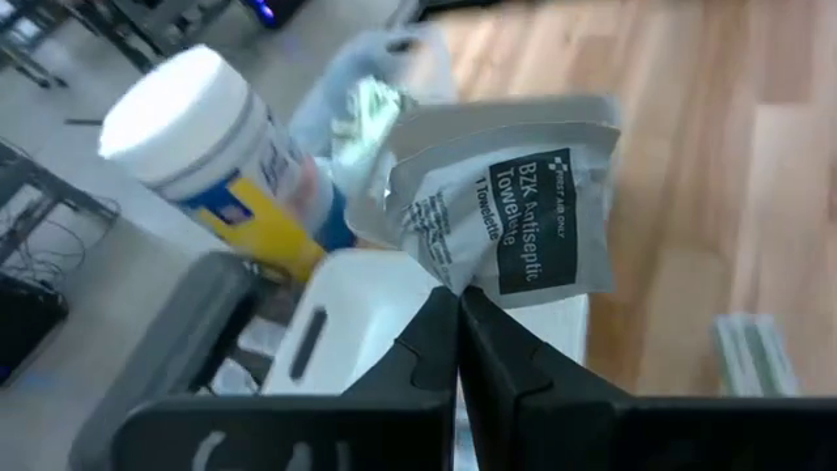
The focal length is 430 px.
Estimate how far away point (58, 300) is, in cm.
220.2
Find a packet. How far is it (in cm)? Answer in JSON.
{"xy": [495, 202], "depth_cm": 9.9}
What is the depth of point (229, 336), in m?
0.42
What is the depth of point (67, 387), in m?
1.87
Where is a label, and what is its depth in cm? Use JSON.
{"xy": [530, 182], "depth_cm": 9.9}
